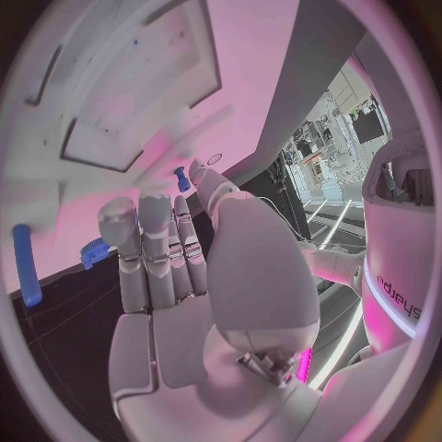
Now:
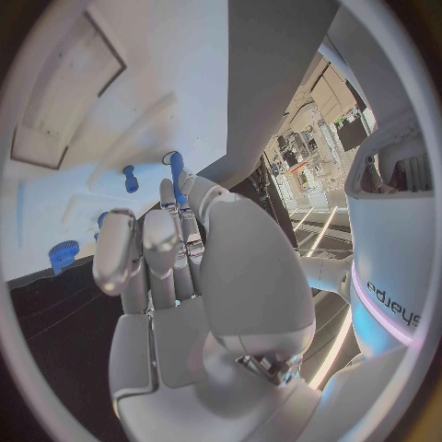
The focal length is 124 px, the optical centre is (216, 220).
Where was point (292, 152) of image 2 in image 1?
[306, 141]
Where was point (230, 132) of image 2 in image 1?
[262, 134]
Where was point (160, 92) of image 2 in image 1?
[222, 105]
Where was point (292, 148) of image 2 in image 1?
[306, 137]
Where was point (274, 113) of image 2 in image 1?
[300, 116]
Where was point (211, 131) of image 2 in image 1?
[249, 135]
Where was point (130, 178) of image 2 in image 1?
[182, 178]
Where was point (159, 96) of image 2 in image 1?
[221, 108]
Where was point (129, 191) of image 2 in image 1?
[182, 190]
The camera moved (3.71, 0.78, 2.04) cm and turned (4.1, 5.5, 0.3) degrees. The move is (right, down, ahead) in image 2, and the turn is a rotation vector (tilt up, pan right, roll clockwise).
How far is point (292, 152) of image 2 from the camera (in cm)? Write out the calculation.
Match in image 1: (306, 141)
Lens distortion: too large to triangulate
Estimated depth: about 269.5 cm
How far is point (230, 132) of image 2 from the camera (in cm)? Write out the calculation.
Match in image 1: (262, 134)
Lens distortion: too large to triangulate
Estimated depth: about 17.6 cm
